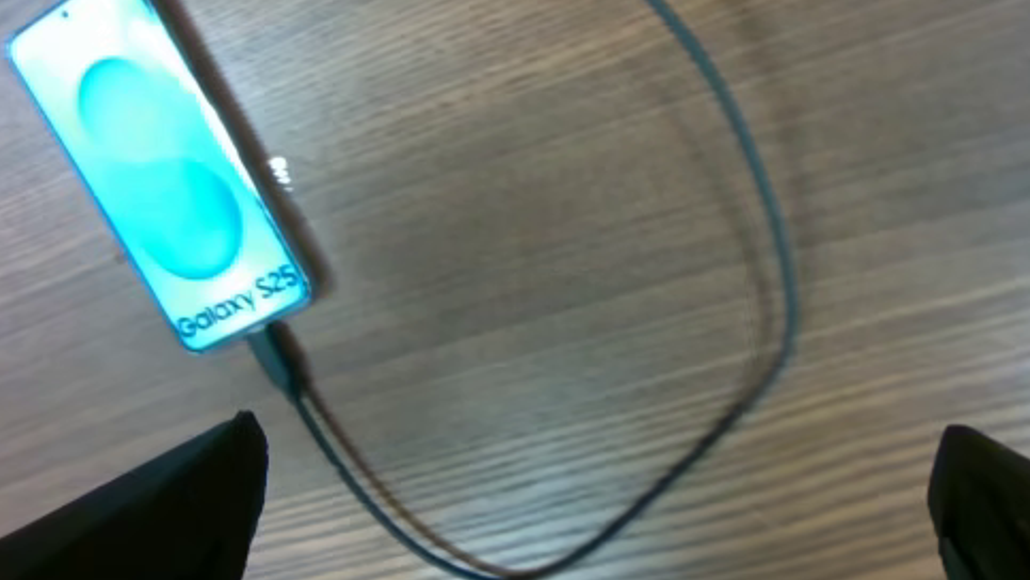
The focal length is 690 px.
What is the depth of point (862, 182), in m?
0.24
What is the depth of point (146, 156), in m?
0.27
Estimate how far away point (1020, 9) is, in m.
0.23
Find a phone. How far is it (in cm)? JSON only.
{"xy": [97, 56], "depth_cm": 26.8}
